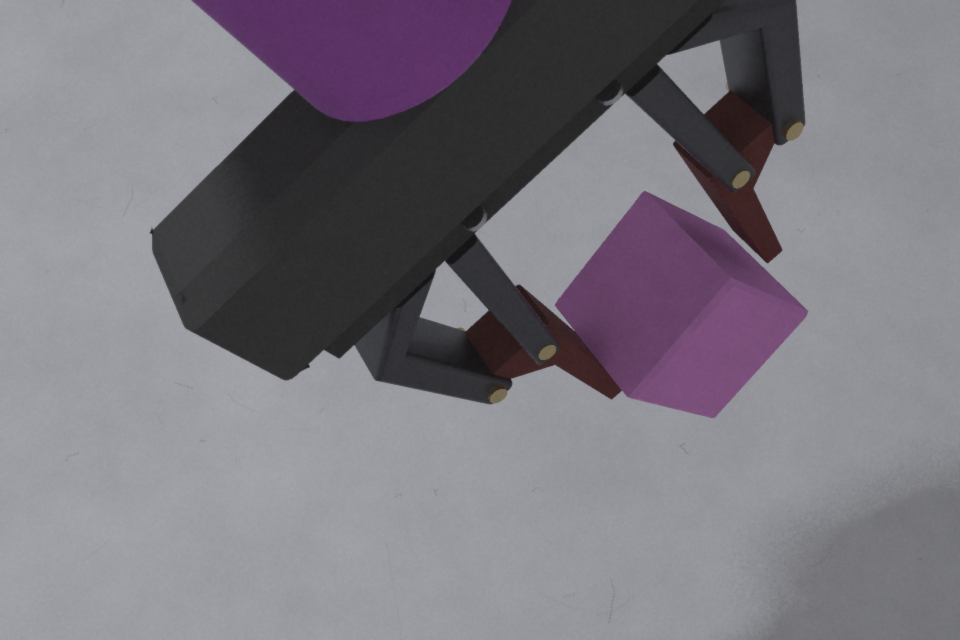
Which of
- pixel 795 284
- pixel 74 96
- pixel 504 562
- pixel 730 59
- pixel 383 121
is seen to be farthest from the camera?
pixel 74 96

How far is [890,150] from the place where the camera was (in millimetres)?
505

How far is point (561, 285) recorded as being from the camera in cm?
47.2

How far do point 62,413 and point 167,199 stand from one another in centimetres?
11.6

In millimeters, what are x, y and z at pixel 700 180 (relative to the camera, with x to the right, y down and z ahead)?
(51, -32, 239)

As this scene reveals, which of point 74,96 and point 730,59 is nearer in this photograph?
point 730,59

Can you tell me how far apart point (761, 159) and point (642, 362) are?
5.4 cm

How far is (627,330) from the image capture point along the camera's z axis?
0.822ft

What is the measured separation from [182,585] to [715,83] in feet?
1.150

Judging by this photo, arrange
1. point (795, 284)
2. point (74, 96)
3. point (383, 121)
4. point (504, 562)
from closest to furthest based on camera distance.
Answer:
point (383, 121), point (504, 562), point (795, 284), point (74, 96)

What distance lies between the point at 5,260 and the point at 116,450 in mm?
118

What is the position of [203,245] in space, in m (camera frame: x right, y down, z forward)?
(-0.047, -0.013, 0.176)

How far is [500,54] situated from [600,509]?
285mm

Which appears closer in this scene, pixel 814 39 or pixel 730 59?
pixel 730 59

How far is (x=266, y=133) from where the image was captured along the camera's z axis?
17.9cm

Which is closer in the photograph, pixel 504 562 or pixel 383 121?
pixel 383 121

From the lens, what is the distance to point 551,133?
0.184 meters

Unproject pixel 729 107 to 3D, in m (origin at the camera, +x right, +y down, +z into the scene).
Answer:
(0.055, -0.047, 0.228)

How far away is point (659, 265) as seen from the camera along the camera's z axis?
248 mm

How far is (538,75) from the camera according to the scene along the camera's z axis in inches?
6.83

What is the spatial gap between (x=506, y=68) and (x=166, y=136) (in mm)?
388

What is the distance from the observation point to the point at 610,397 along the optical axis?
26.3 centimetres

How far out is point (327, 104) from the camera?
16.1 cm
